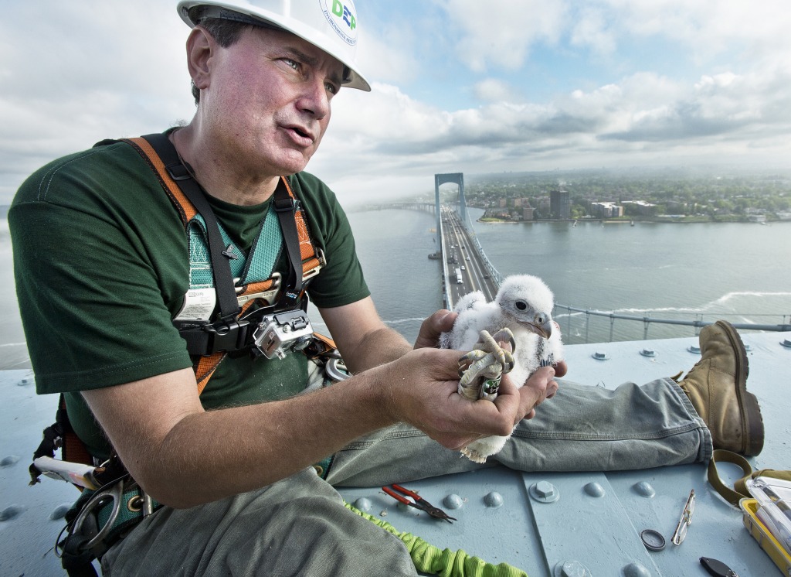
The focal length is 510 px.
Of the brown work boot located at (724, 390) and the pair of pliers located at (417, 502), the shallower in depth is the pair of pliers.
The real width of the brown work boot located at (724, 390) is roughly 12 centimetres.
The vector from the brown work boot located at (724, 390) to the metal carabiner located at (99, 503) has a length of 115 centimetres.
